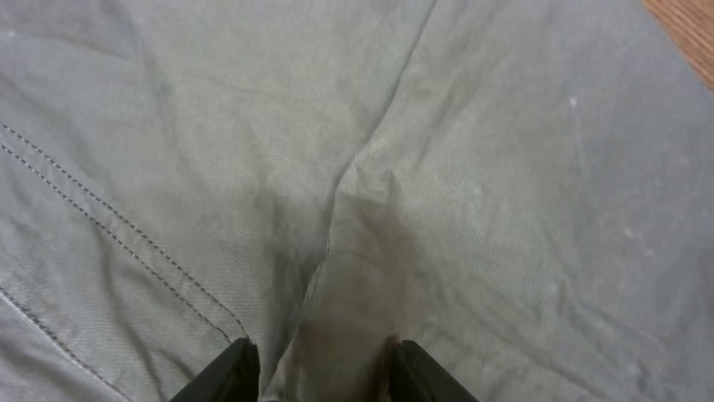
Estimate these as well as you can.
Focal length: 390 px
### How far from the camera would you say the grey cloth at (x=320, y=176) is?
152 millimetres

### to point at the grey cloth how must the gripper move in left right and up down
left by 2 millimetres and up by 22 millimetres

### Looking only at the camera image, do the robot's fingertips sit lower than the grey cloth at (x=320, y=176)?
yes

